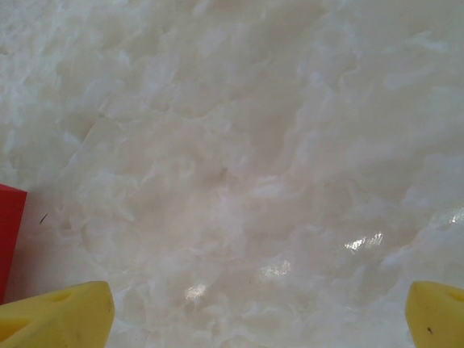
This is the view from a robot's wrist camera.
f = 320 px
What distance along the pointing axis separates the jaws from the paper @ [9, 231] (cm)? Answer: 16.2 cm.
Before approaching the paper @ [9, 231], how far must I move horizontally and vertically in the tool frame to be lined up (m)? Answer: Left 0.222 m, down 0.092 m.
